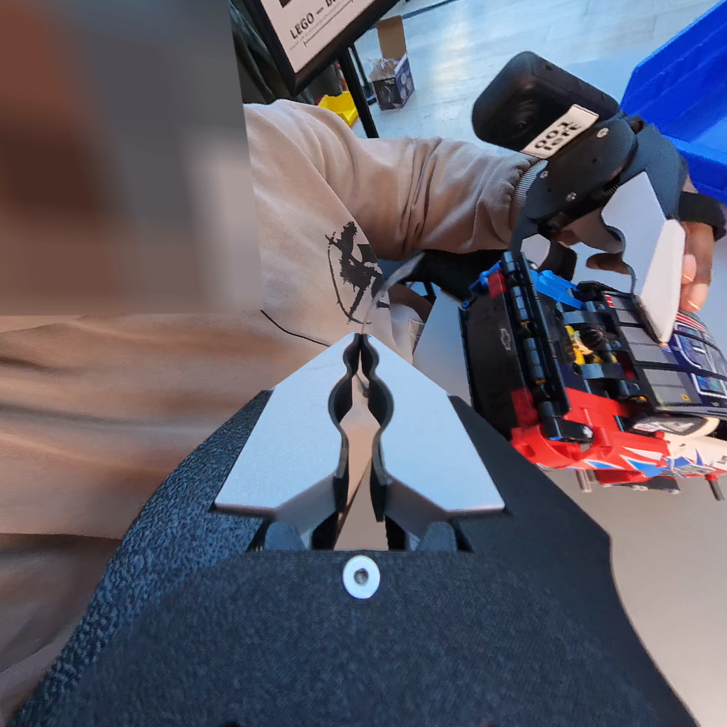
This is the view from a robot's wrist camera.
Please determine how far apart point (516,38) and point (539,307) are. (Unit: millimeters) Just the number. 2536
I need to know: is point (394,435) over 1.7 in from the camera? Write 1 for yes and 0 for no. 1
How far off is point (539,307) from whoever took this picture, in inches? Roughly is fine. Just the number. 6
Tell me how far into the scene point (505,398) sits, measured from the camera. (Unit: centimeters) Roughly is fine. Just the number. 15
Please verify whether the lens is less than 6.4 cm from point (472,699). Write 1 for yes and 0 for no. 1
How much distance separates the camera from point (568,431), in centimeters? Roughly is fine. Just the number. 12
